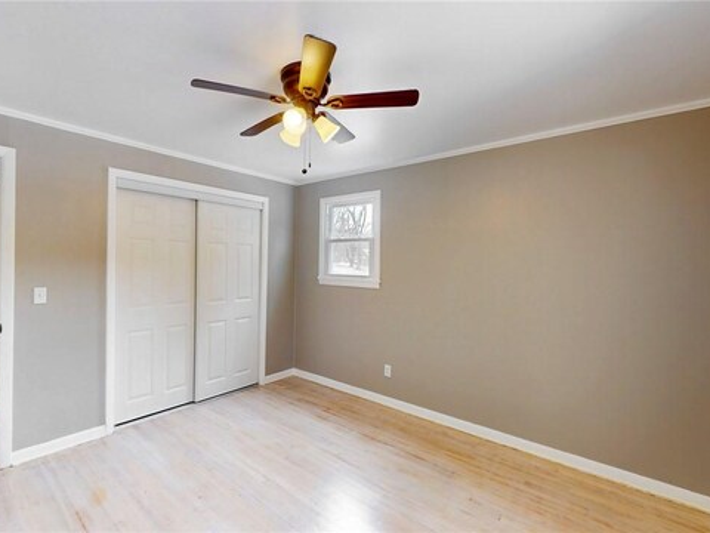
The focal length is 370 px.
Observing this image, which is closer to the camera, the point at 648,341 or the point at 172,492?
the point at 172,492

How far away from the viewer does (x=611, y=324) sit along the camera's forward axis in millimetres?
2745

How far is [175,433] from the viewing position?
289 centimetres

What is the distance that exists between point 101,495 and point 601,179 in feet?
12.5

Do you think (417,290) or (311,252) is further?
(311,252)

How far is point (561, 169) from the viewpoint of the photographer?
2.91 metres

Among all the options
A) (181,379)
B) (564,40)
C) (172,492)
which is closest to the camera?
(564,40)

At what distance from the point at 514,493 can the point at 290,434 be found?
1.61m

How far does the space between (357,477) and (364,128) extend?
2.43 meters

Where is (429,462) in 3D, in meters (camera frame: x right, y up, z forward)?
(0.51, -1.41, 2.75)

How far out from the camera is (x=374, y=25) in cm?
157

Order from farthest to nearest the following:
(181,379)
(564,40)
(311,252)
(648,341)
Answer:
(311,252) > (181,379) > (648,341) > (564,40)

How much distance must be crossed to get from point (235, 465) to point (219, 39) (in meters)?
2.57

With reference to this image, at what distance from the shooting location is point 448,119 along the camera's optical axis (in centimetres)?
264

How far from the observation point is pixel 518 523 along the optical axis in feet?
7.13

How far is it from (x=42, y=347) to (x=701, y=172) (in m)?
4.43

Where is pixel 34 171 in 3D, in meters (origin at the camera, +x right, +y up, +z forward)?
(-2.25, 0.67, 2.36)

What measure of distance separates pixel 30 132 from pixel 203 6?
1.91 meters

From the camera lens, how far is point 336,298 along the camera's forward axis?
4.17 m

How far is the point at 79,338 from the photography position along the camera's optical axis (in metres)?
2.60

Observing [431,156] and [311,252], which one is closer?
[431,156]

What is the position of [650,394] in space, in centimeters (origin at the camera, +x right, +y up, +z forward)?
(186, -82, 262)

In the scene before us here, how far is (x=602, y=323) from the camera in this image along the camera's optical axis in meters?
2.77
